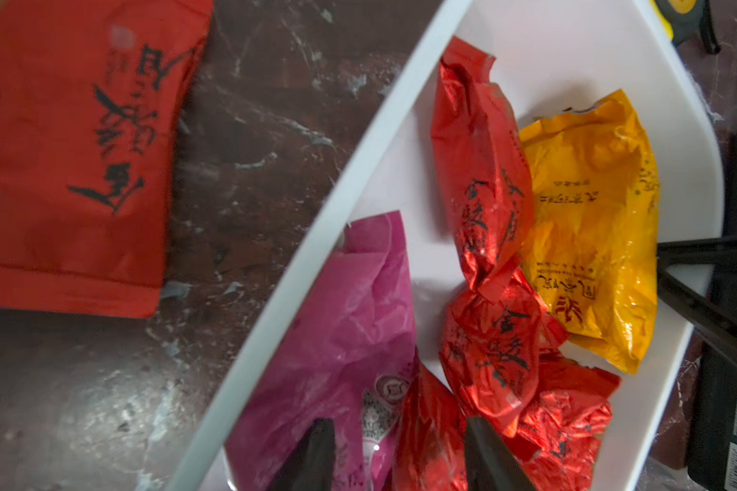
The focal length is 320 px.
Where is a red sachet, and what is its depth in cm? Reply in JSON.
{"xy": [481, 164], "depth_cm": 12.3}
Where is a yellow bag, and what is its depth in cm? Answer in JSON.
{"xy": [588, 252], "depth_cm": 13.9}
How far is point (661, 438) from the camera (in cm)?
29.1
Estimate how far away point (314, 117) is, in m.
0.13
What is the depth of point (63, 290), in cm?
9.3
